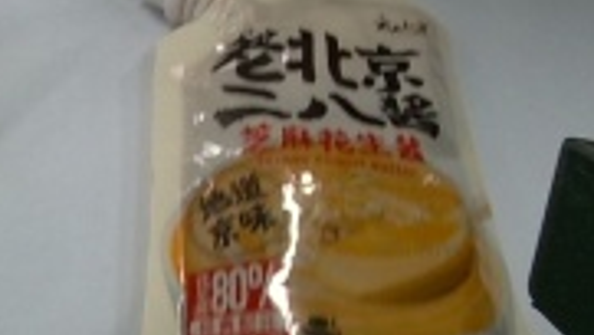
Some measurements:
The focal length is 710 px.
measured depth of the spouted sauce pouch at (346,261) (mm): 160
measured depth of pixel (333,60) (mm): 204
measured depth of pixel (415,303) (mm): 158
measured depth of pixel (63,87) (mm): 200
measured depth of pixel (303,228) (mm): 163
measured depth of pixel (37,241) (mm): 169
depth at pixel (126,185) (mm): 184
